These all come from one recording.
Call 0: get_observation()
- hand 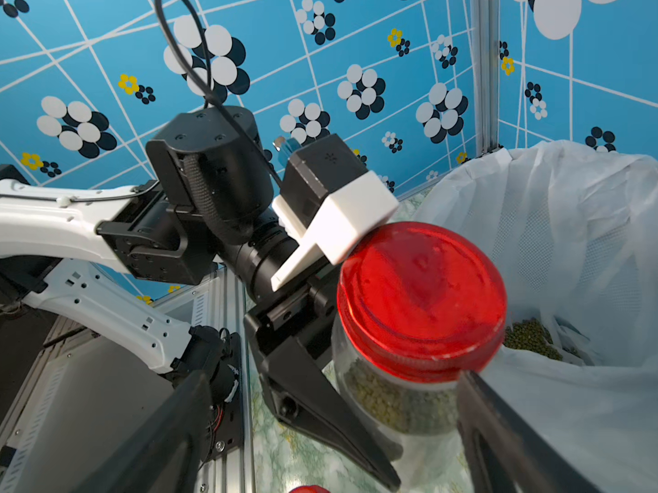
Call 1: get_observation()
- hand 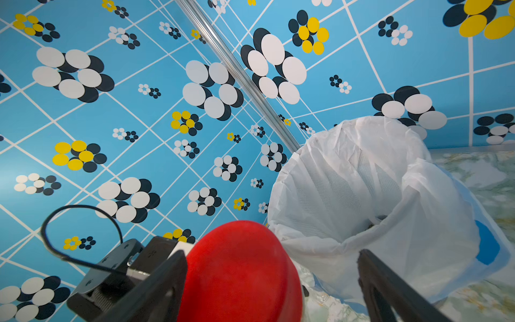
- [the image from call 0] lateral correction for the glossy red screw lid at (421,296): right
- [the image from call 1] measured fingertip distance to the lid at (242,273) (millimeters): 15
